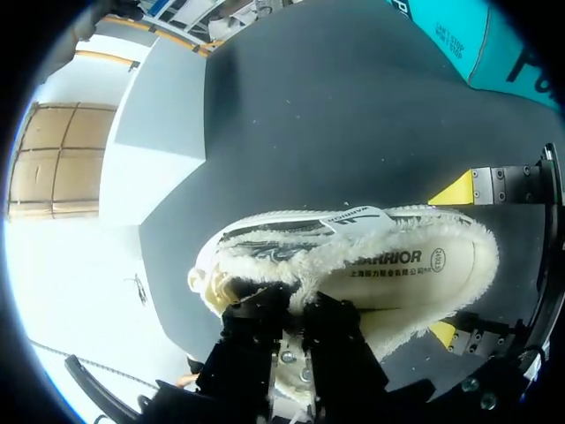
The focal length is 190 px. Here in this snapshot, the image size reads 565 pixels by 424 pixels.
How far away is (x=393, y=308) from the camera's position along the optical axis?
0.11 m

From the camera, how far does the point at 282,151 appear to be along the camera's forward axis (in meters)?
0.18

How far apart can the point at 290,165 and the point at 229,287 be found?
12.3cm

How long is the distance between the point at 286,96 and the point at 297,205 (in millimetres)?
124

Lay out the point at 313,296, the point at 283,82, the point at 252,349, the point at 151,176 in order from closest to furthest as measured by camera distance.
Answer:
the point at 252,349 → the point at 313,296 → the point at 283,82 → the point at 151,176

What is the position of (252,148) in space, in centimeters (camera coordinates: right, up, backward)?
(-4.6, 8.1, -19.7)

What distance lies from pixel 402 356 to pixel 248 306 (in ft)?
0.54

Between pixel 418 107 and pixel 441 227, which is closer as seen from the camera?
pixel 441 227

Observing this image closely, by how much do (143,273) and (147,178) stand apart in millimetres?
945

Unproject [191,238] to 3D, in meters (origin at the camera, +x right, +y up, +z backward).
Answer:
(-0.159, -0.030, -0.261)

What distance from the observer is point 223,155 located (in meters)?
0.22

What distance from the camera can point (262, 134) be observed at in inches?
7.50

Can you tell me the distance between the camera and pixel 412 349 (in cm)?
11.9

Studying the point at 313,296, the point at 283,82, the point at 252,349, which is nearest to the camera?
the point at 252,349

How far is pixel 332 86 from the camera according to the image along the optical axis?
0.15 m

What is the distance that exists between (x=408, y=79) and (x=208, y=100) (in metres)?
0.29

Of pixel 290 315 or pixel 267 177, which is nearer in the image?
pixel 290 315

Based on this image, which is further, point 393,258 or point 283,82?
point 283,82

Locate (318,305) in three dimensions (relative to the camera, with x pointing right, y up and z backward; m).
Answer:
(0.013, -0.042, -0.084)

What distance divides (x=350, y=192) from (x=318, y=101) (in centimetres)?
9.9

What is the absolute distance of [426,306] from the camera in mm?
89

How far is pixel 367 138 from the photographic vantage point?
14.0 centimetres

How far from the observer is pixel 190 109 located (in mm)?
222
